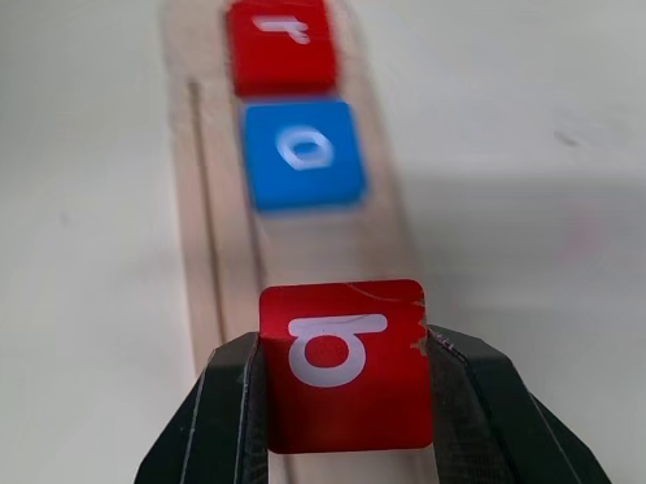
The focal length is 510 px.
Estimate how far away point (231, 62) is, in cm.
15.4
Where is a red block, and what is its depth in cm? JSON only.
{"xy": [344, 344], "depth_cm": 9.7}
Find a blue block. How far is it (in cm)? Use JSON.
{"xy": [302, 161], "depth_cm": 14.4}
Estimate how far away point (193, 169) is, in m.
0.148
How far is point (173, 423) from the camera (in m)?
0.070
